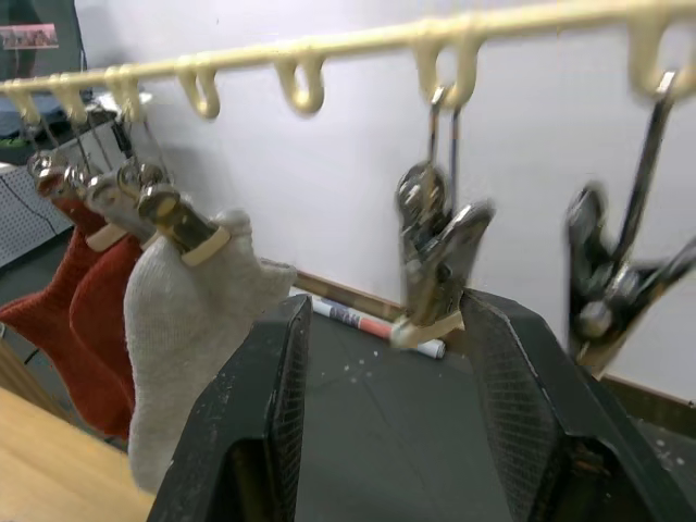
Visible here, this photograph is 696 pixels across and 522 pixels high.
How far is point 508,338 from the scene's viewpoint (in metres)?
0.077

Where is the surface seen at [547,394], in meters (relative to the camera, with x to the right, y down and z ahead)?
(0.030, 0.020, 0.064)

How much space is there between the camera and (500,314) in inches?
3.24

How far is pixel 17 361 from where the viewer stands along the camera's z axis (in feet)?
1.325

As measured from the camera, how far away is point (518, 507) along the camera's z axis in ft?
0.233

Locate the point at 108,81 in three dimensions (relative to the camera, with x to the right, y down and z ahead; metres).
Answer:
(-0.109, -0.080, 0.189)

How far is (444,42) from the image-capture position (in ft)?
0.422

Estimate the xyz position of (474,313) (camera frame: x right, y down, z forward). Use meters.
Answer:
(0.028, 0.013, 0.097)

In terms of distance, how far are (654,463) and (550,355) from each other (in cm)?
1.9

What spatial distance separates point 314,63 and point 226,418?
118mm

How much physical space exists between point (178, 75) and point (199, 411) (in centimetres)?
14.6

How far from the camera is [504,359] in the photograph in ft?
0.259

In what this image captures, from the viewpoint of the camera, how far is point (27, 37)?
1.056 m

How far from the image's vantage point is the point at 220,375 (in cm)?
7.3

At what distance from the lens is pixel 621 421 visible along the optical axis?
6.1 cm
